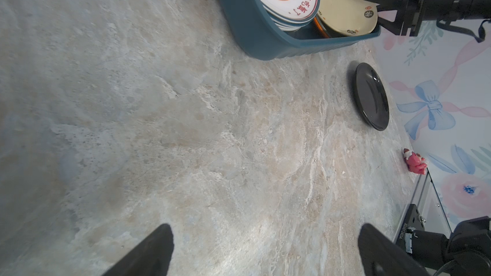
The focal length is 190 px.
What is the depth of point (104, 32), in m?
0.165
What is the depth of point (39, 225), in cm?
12.2
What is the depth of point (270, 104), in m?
0.263
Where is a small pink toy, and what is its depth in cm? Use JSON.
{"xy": [417, 165], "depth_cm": 49.9}
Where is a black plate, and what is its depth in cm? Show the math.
Position in the image: (371, 99)
Opposite edges: (360, 64), (381, 130)
Size in pixels = √((381 - 360)² + (130 - 64)²) = 69 px
Physical size ≈ 14.7 cm
Depth = focal length × physical size / size in pixels = 190 × 14.7 / 69 = 40.5 cm
